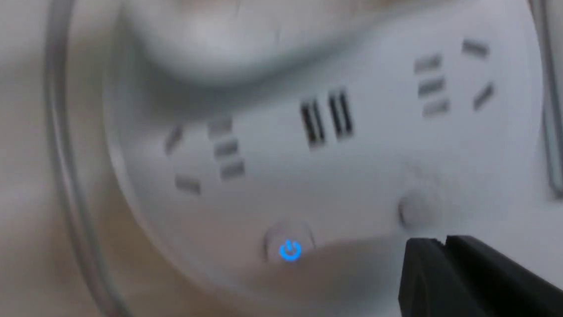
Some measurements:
Find the real distance, not the image one, between the spot at pixel column 326, row 208 and the spot at pixel column 438, row 268. Use meters.
Answer: 0.050 m
Range to the spot at pixel column 87, row 141 (meters)?
Answer: 0.159 m
The spot at pixel column 438, row 268 or the spot at pixel column 118, row 238: which one is nearer the camera?
Answer: the spot at pixel column 438, row 268
Guess how far the spot at pixel column 524, row 235 is from the lens. Use meters.
Answer: 0.171 m
